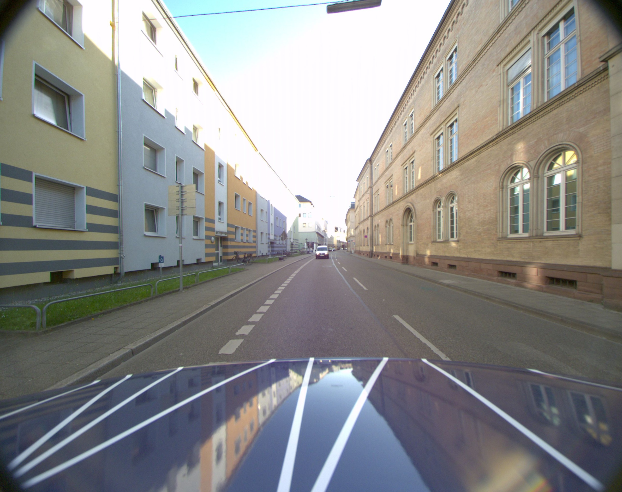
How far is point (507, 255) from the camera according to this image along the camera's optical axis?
8.34 meters

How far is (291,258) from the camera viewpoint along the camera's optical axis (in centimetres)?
2929

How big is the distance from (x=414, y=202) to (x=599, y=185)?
457 inches

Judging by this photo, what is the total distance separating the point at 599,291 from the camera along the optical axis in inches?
217

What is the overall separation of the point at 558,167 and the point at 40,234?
1485cm

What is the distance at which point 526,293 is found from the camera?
7.33 m

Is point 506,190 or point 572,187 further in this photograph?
point 506,190

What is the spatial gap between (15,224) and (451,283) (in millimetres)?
14073

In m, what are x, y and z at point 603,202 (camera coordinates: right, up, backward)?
(7.31, 1.16, -5.49)

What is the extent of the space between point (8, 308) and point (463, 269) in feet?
51.7

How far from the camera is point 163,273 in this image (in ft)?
33.6

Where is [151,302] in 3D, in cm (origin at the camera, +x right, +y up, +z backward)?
(-447, -149, -608)

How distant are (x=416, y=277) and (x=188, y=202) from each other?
11262 mm

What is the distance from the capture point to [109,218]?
7.50 meters

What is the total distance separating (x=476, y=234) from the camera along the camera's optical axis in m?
10.0

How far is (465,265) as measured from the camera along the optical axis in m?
10.7

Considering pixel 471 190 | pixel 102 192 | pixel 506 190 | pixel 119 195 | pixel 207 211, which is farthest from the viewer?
pixel 207 211

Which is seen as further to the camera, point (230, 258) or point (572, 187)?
point (230, 258)

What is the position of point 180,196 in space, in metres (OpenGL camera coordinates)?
(-4.24, 1.66, -7.05)

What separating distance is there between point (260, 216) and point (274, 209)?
6553 millimetres

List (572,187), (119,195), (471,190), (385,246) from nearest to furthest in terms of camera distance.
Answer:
(572,187) → (119,195) → (471,190) → (385,246)

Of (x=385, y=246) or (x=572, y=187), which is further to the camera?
(x=385, y=246)

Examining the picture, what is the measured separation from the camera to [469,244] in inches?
415
